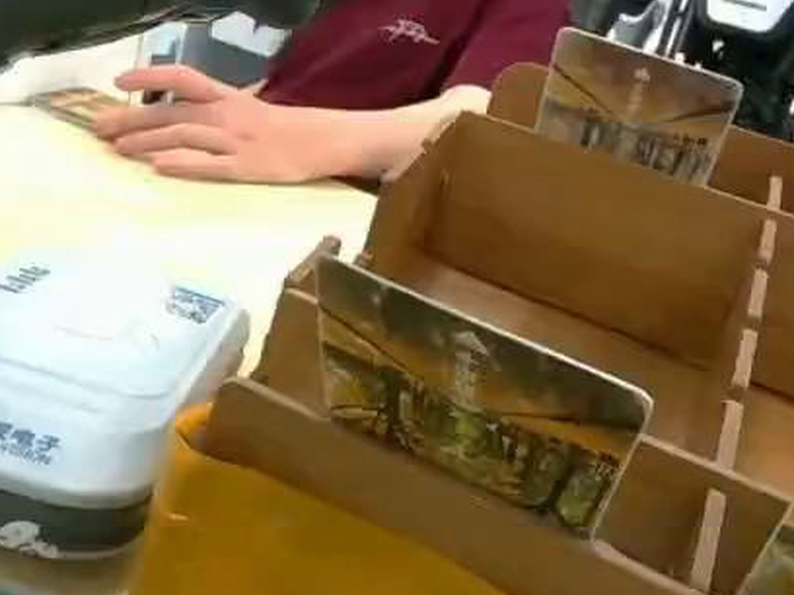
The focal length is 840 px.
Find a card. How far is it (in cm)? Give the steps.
Pixel: (481, 387)
Edges: (320, 335), (620, 466)
Size in the image = √((620 − 320)² + (466 − 335)²) = 327 px
Actual size ≈ 5.1 cm
Distance from the camera = focal length × actual size / size in the image = 840 × 5.1 / 327 = 13.1 cm
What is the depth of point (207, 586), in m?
0.157
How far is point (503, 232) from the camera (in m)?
0.253
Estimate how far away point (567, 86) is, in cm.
24.0
